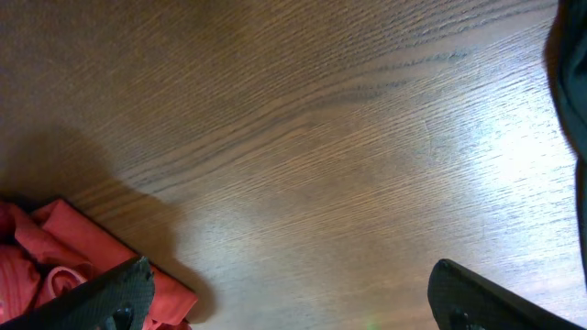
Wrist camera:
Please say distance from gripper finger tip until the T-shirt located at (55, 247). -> That's about 27.7 cm.
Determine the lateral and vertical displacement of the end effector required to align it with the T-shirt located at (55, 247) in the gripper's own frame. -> Go 21.4 cm to the left and 10.9 cm down.
